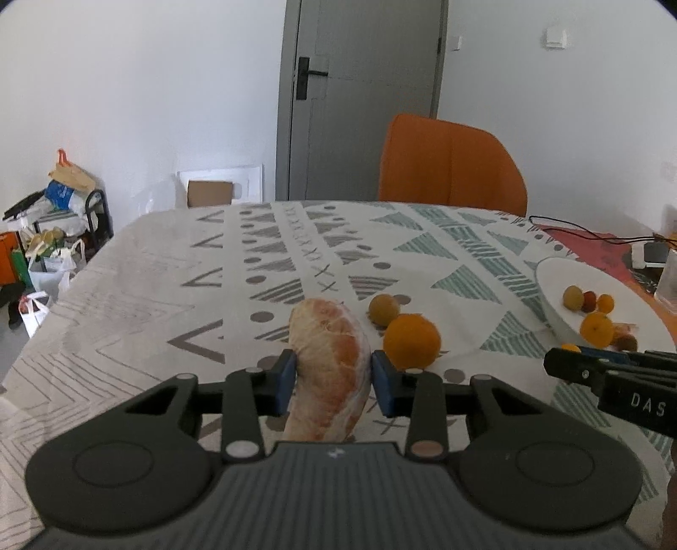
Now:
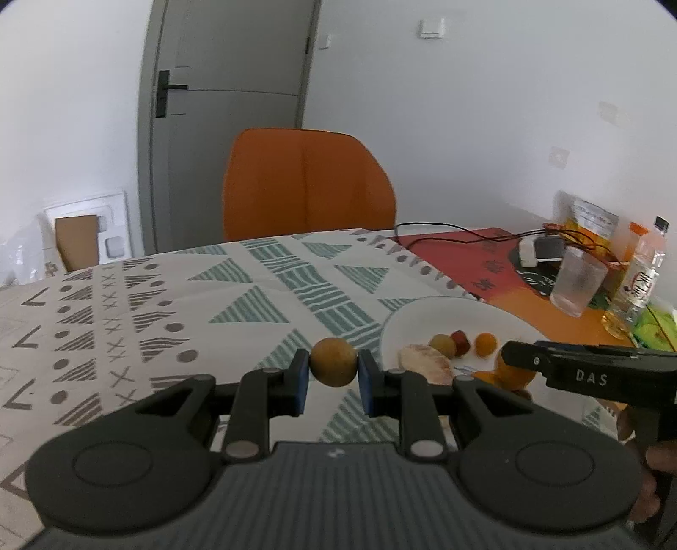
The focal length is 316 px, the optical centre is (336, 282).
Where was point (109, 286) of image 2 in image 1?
[292, 215]
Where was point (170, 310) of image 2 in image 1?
[358, 236]
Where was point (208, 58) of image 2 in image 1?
[346, 49]
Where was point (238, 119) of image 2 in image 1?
[376, 109]
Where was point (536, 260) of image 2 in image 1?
[644, 263]
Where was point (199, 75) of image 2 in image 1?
[338, 65]
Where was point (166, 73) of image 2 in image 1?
[306, 59]
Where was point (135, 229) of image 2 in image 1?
[269, 199]
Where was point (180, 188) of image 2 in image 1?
[317, 167]
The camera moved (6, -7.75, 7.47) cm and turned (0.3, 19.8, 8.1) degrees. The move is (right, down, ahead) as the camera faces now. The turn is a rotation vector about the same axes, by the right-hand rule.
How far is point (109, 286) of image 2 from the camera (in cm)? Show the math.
Same point in image 1: (292, 215)
Lens distortion: too large to triangulate
Depth ≈ 31.3 cm
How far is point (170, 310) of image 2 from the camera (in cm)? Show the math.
Same point in image 1: (358, 236)
Lens distortion: too large to triangulate
Depth ≈ 29.7 cm
